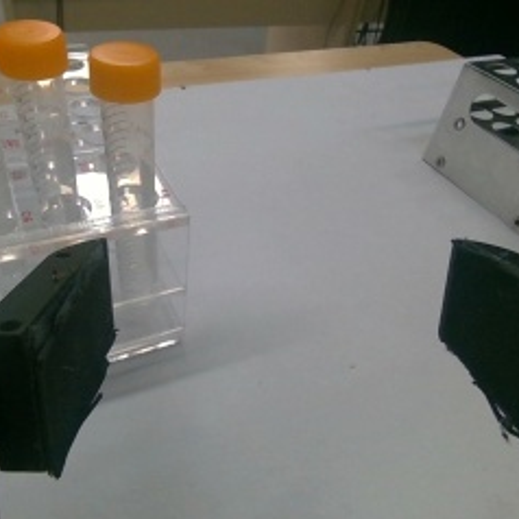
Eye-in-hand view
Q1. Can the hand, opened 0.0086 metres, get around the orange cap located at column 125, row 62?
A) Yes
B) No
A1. B)

